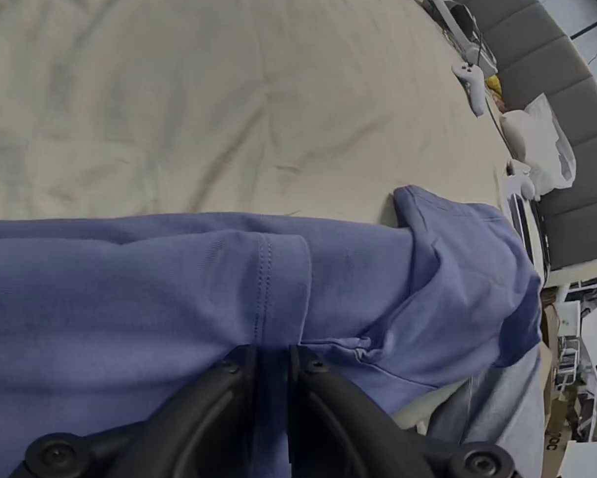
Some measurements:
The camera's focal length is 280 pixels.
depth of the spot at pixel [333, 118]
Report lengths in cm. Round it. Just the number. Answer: 18
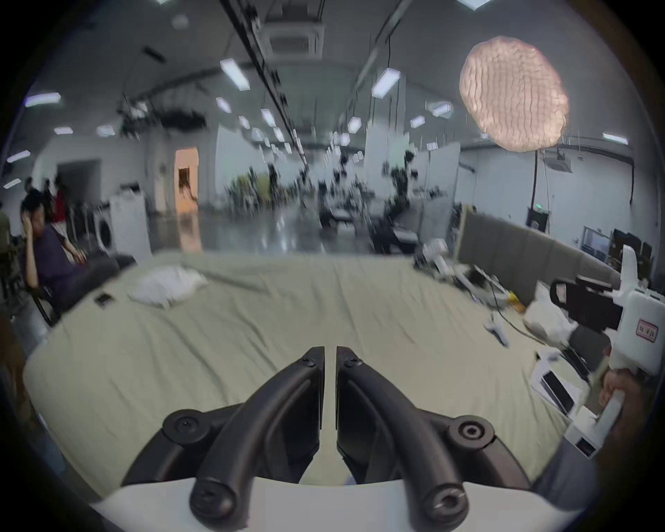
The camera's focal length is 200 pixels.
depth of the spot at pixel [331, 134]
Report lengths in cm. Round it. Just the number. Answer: 617
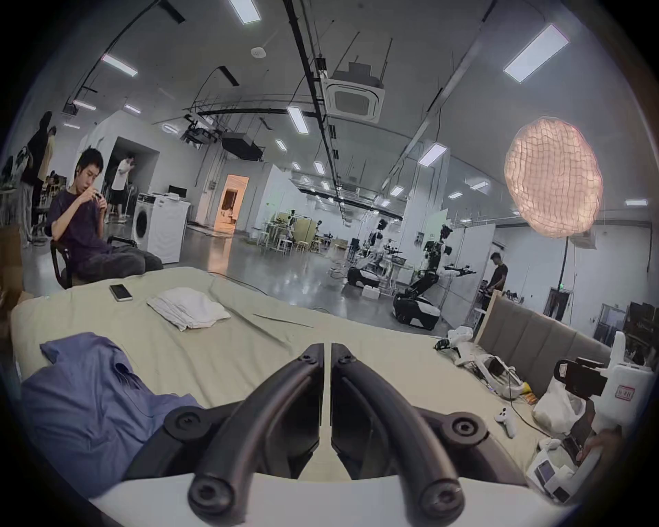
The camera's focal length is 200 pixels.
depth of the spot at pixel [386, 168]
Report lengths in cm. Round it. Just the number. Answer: 686
